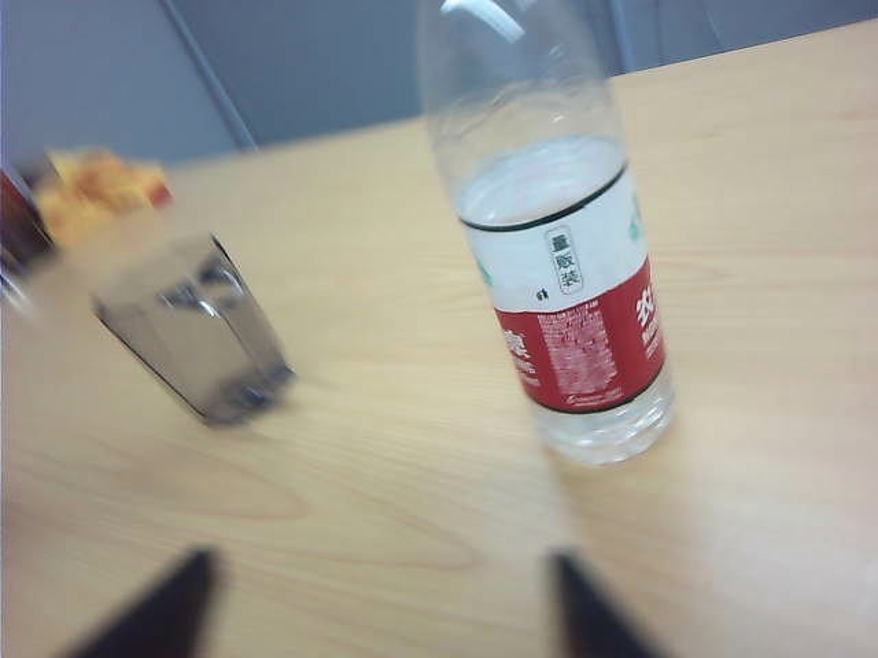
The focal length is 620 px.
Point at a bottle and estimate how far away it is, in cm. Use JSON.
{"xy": [526, 136], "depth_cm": 20.1}
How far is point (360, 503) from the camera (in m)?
0.306
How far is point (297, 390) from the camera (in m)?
0.405
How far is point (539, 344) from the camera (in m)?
0.235
